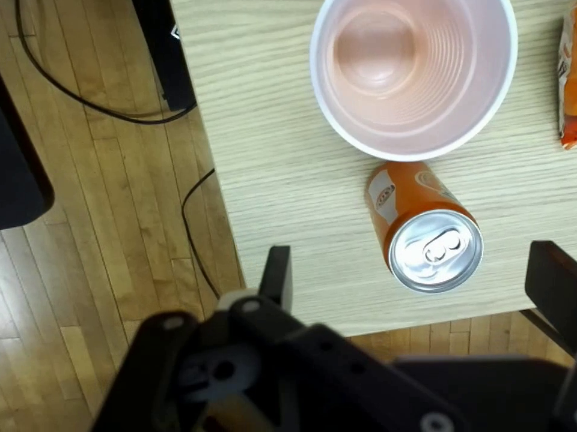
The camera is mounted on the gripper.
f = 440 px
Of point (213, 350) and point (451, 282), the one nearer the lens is point (213, 350).
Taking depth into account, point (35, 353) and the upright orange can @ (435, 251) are 57.1in apart.
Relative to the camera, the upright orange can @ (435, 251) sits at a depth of 9.0in.
